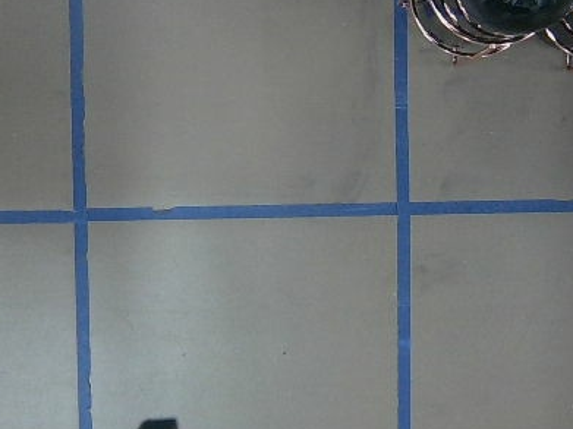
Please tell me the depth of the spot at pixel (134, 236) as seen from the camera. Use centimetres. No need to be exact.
53
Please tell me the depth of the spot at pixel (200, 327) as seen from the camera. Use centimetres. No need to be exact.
53
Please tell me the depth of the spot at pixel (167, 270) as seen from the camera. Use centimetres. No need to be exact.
53
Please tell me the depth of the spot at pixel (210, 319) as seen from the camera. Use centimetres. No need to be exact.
53
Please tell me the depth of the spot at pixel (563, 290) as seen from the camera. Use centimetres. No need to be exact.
51
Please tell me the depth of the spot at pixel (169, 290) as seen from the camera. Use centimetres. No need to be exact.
53
